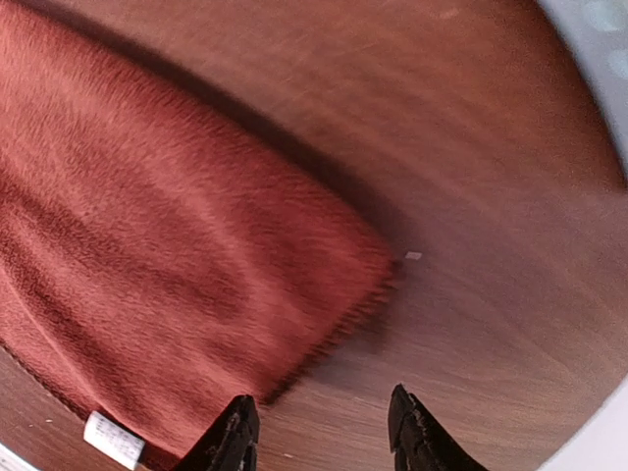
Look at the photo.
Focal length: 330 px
Determine the axial distance between the fingertips and the rust-red towel near (182,270). Tell me briefly. -> About 0.8 inches.
how far to the small white tag near (123,446) from gripper tips in each direction
Answer in a sentence. -> You'd move 3.6 inches left, 1.9 inches down and 0.0 inches forward.
How far do the fingertips need to slide left or right to match up with the rust-red towel near (182,270)? Tell me briefly. -> Just about 1.7 inches left.
In the wrist image, what vertical offset does the rust-red towel near (182,270) have from the end effector's pointing axis? Tell me briefly. -> 1.5 inches up in the wrist view.
